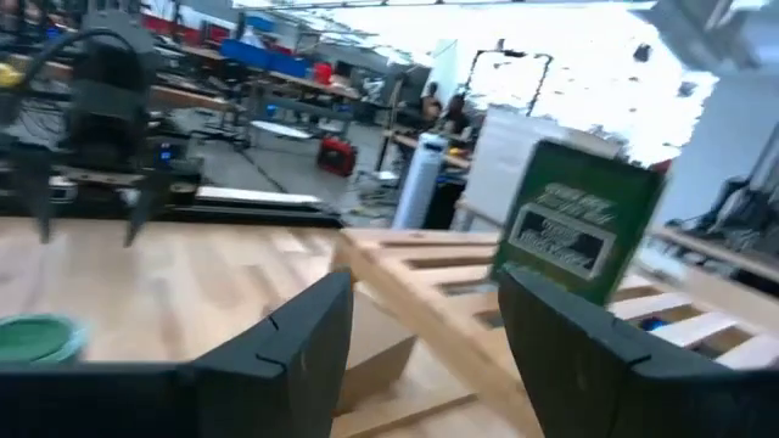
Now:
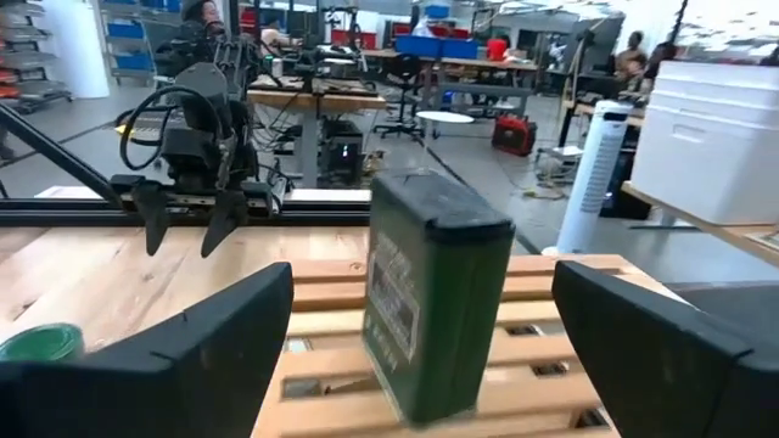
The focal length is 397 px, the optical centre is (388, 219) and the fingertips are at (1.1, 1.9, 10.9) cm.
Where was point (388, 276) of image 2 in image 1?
[558, 219]
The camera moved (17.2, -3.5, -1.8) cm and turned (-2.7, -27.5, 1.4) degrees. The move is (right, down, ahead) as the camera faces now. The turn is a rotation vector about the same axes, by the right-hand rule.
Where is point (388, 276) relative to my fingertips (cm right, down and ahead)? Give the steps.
Match in image 1: (558, 219)
Lens distortion: small
Without the rotation = (558, 219) rotated by (2.7, 27.5, -1.4) degrees = (873, 186)
Shift in x = 873 - 388 = 485 px
Pixels from centre = 873 - 388 = 485 px
Depth = (focal length · move right - pixels from centre · move ahead) / shift = (397 · 17.2 - 485 · (-1.8)) / 485 = (6828.4 - (-873)) / 485 = 7701.4 / 485 = 15.9 cm
Right of the camera = (x - centre x) · depth / focal length = (388 - 388) · 15.9 / 397 = 0.0 cm
Down from the camera = (y - centre y) · depth / focal length = (276 - 219) · 15.9 / 397 = 2.3 cm
Offset = (right, down, depth) - fingertips = (0.0, 2.3, 15.9) - (1.1, 1.9, 10.9) = (-1.1, 0.4, 5.0) cm
If I closed now, would that point be between the fingertips? no
